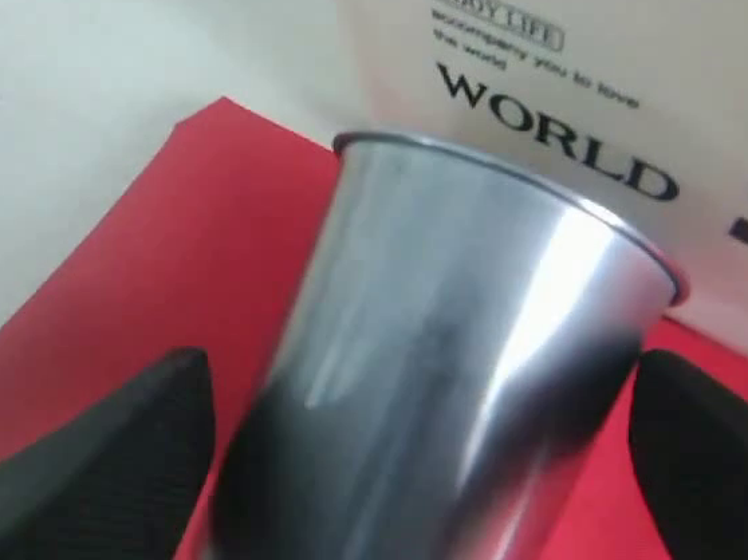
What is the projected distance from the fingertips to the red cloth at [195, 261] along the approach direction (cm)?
6.0 centimetres

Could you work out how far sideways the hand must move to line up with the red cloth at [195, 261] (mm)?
61 millimetres to the left

